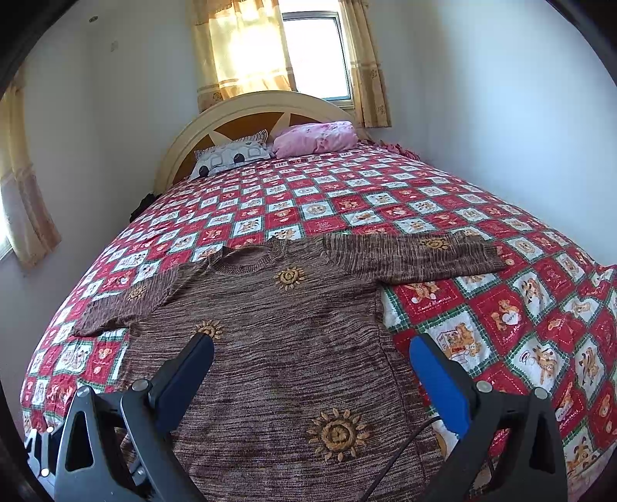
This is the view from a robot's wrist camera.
Compare point column 172, row 87 with point column 247, row 408: which one is closer to the camera? Format: JSON
Answer: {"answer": "point column 247, row 408"}
Would point column 139, row 253 be more than 110 centimeters from the camera in this shot? Format: JSON
Answer: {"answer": false}
Let me know the depth of point column 254, row 453. Measure in cm. A rough figure will do. Format: JSON
Answer: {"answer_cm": 18}
